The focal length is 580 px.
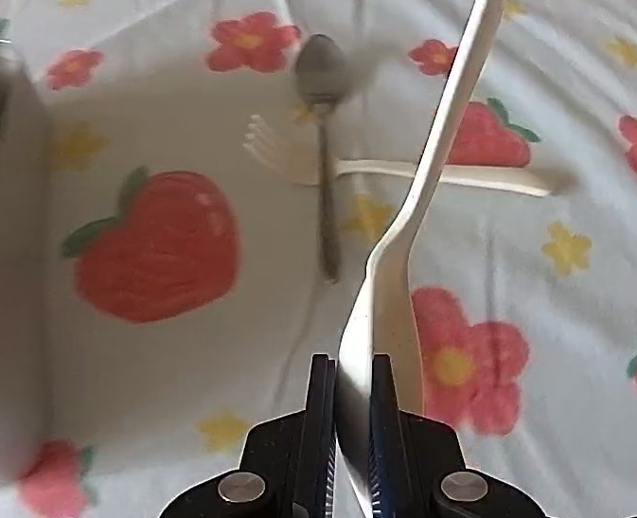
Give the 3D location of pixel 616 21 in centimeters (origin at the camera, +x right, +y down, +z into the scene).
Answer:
(20.6, -16.4, 34.2)

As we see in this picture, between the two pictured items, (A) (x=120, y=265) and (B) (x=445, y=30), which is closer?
(A) (x=120, y=265)

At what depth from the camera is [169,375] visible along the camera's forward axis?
9.02 inches

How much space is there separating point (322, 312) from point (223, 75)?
15.2cm

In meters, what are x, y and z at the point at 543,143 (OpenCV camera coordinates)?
(0.119, -0.060, 0.287)

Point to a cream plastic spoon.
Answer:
(448,134)

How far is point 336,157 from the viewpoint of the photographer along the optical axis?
28.0cm

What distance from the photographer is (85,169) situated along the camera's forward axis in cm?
27.9

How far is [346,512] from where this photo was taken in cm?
20.4

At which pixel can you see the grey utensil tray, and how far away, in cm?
(17, 305), 21.0 cm

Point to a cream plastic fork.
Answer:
(400, 172)

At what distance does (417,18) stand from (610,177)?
153mm

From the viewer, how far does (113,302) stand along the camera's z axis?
0.24 meters

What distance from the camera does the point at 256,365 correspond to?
0.760ft

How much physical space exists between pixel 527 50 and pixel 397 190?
0.458 feet

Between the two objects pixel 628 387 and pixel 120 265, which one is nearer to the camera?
pixel 628 387

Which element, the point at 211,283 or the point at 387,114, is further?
the point at 387,114

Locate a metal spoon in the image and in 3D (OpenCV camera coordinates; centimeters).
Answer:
(322, 116), at (0.2, -7.4, 29.5)

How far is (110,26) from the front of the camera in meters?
0.34

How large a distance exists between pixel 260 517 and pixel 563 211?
23.4cm

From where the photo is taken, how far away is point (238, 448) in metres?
0.21
